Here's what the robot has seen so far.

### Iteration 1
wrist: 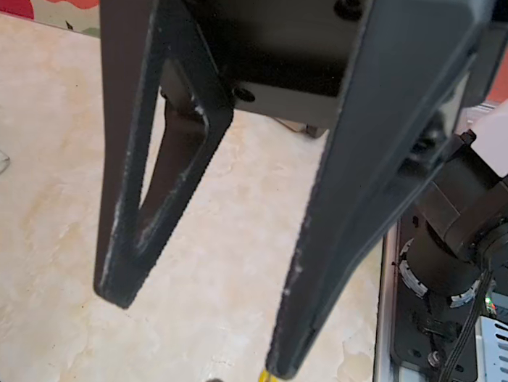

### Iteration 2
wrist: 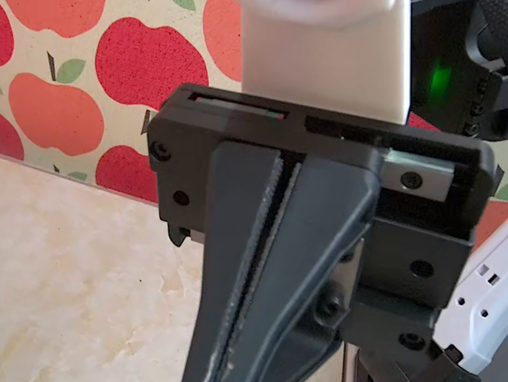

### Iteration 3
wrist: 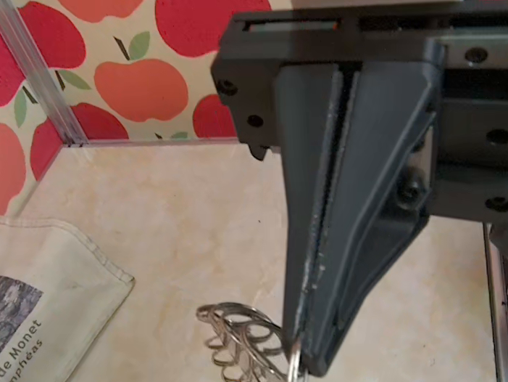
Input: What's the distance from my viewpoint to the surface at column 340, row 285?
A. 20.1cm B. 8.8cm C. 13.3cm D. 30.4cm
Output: C. 13.3cm
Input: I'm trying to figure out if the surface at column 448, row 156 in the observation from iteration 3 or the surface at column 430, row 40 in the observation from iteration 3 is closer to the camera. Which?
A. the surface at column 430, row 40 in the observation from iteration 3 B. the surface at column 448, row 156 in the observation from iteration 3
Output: A. the surface at column 430, row 40 in the observation from iteration 3
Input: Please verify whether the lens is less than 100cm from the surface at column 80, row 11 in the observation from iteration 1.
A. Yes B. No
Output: A. Yes
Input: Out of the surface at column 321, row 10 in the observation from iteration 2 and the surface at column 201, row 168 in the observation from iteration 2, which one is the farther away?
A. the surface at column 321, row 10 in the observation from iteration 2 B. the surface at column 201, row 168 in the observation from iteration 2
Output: B. the surface at column 201, row 168 in the observation from iteration 2
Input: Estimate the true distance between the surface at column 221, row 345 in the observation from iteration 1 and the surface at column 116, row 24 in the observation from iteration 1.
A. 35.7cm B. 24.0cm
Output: A. 35.7cm
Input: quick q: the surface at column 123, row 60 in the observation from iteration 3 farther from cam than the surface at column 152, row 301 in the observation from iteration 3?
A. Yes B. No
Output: A. Yes
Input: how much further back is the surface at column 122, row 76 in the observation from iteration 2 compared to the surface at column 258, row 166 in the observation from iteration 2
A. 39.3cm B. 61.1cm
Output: B. 61.1cm
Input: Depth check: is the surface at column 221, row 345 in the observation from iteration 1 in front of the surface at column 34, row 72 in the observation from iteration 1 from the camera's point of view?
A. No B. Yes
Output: B. Yes
